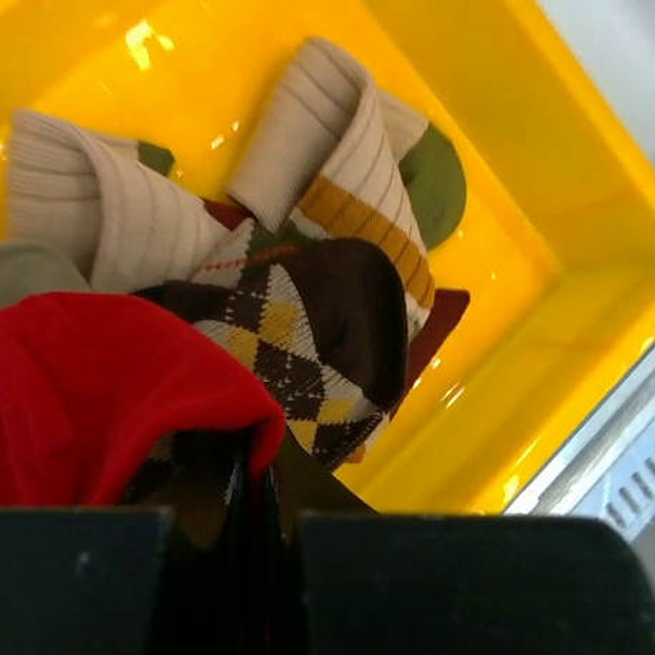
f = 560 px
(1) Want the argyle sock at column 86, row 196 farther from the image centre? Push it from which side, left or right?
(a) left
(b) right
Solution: b
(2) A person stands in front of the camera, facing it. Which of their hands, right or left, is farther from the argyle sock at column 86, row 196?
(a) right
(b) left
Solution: b
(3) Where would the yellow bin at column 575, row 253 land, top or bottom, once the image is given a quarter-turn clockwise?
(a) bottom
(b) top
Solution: a
